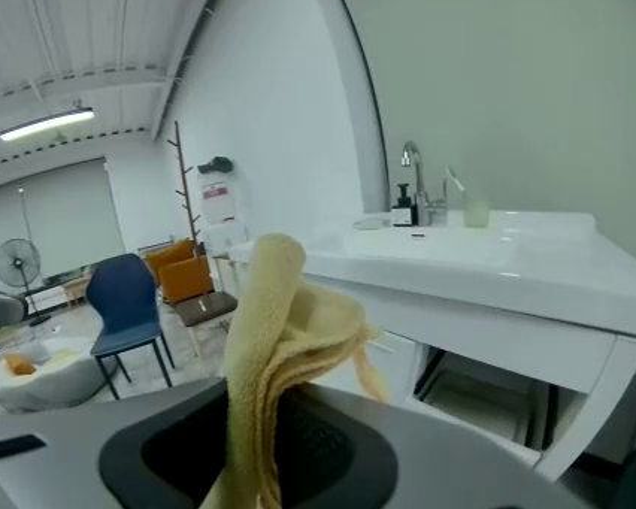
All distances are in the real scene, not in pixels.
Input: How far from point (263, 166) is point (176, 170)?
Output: 7.6 ft
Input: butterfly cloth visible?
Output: No
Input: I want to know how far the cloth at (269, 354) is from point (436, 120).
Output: 3.3 ft
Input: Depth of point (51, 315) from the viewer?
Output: 6.0 ft
